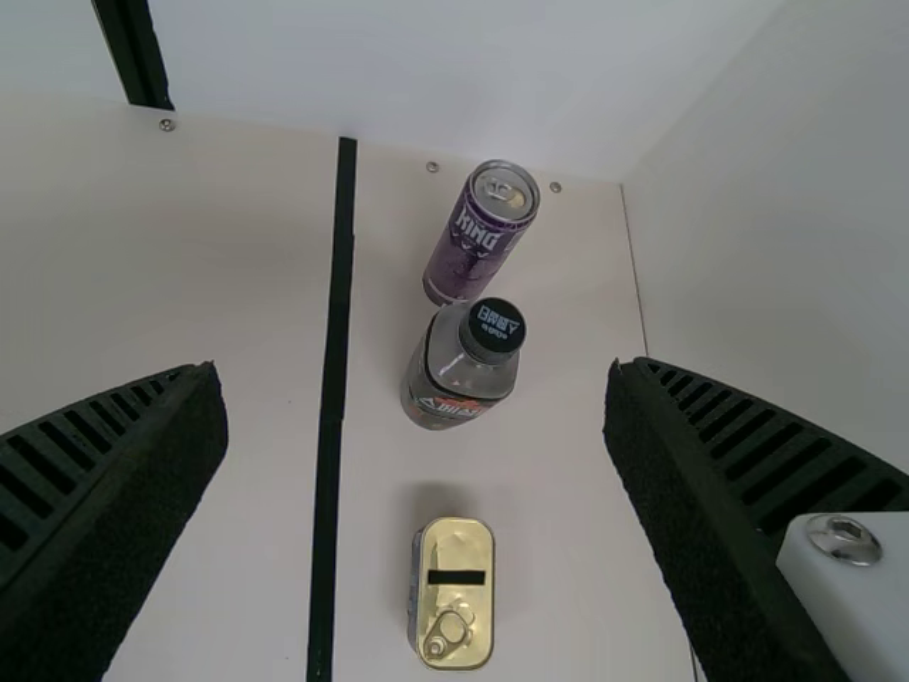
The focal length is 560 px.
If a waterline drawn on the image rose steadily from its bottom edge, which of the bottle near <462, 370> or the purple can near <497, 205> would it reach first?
The bottle.

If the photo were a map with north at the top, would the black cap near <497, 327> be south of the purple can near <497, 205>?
Yes.

